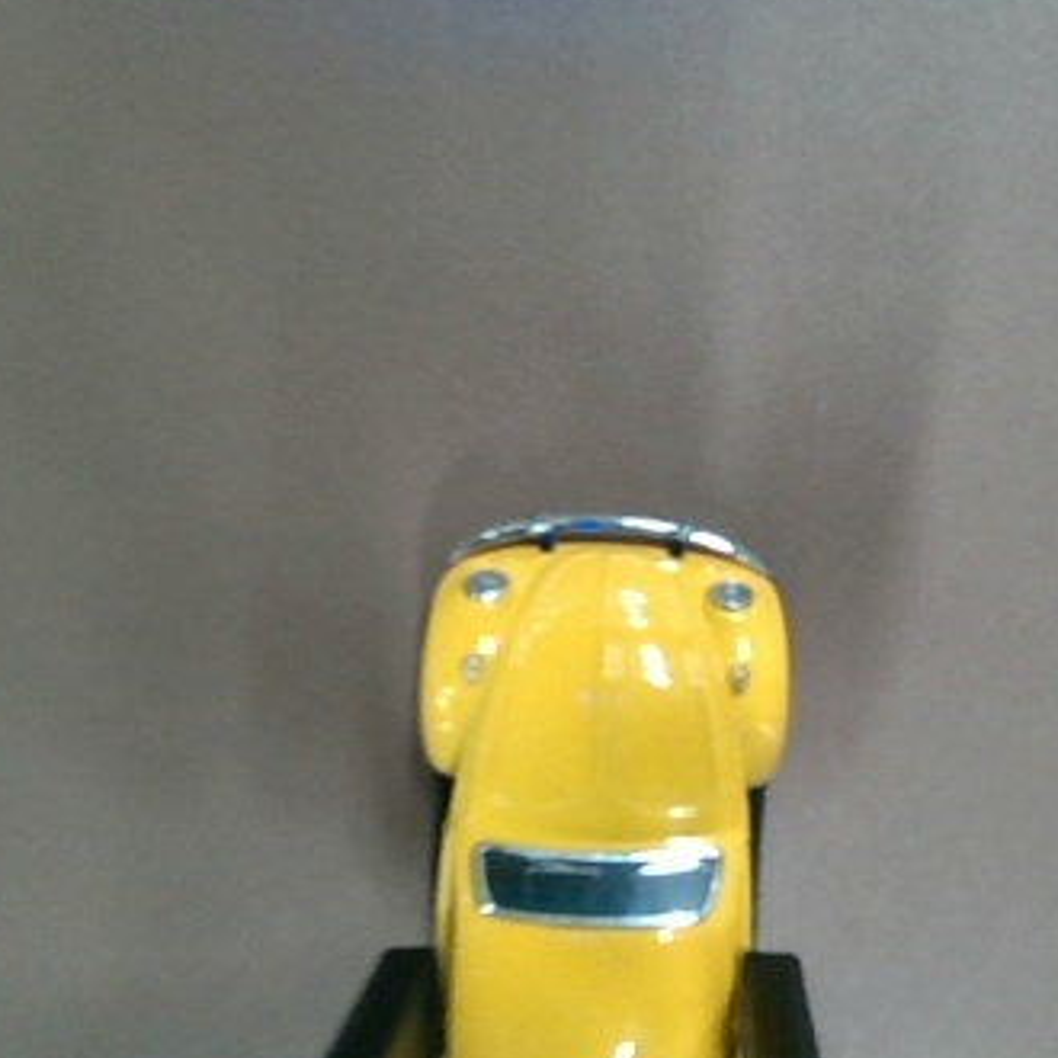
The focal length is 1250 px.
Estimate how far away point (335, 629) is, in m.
0.168
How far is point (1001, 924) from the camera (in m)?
0.181
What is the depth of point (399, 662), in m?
0.169
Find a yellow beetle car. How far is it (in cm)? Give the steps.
Position in the image: (604, 649)
Endpoints: (437, 910), (751, 910)
Apparent size = 751 - 437 = 314 px
Actual size ≈ 3.8 cm
Distance from the camera = focal length * actual size / apparent size = 1250 * 3.8 / 314 = 15.1 cm
